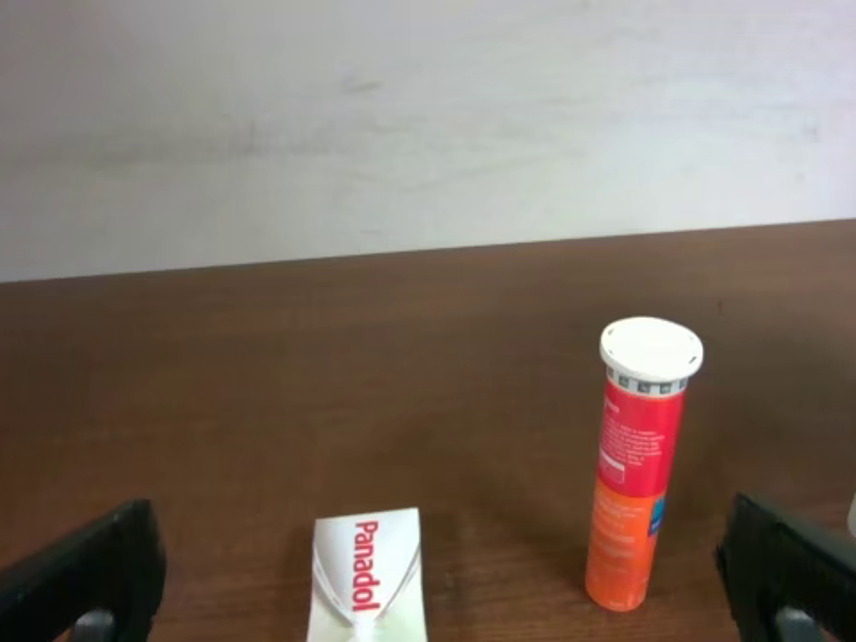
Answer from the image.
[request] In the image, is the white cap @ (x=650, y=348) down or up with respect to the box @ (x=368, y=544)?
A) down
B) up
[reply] B
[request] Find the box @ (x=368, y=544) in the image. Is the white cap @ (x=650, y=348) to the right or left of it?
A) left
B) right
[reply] B
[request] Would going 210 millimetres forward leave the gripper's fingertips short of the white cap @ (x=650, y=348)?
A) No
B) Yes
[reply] A
